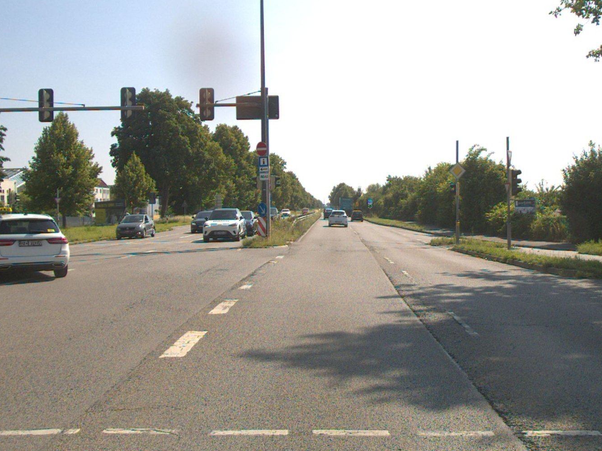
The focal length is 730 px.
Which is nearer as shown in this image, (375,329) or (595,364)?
(595,364)

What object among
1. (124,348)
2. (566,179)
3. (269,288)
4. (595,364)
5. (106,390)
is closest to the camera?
(106,390)

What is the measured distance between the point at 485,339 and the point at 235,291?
5963 millimetres

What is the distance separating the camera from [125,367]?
23.5ft

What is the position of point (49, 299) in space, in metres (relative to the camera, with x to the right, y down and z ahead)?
(-4.34, 1.21, 12.94)

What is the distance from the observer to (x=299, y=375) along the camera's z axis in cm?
670

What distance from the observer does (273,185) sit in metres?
32.4

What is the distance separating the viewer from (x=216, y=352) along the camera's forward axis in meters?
7.80

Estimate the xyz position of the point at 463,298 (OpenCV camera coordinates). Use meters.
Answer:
(2.68, 1.15, 11.93)

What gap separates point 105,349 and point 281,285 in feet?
21.0

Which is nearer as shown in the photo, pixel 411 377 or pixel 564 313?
pixel 411 377

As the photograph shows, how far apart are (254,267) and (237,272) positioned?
4.73 ft

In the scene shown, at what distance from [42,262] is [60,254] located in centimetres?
43

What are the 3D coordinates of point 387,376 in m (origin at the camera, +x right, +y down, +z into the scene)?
(0.79, 1.32, 6.66)

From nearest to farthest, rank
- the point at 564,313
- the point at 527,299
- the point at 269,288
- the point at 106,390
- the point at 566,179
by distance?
the point at 106,390
the point at 564,313
the point at 527,299
the point at 269,288
the point at 566,179

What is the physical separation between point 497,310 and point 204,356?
4.92 meters

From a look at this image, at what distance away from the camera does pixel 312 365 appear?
7101mm

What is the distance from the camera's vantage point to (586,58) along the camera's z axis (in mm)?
22982

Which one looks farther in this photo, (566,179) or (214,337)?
(566,179)

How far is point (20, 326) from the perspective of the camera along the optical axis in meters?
9.91

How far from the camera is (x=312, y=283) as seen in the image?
14.5m

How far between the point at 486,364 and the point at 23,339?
538 centimetres

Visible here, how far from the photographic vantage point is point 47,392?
624 cm
